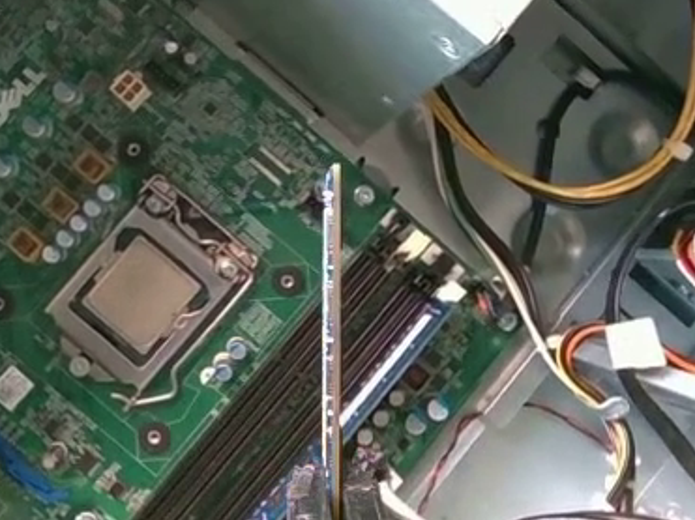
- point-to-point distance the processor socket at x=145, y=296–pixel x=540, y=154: 165 millimetres
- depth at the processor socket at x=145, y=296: 265 millimetres
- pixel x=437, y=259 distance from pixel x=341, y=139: 61 millimetres
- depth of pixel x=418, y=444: 285 millimetres
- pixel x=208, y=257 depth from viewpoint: 271 millimetres
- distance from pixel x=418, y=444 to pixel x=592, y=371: 68 millimetres
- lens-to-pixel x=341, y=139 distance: 289 millimetres
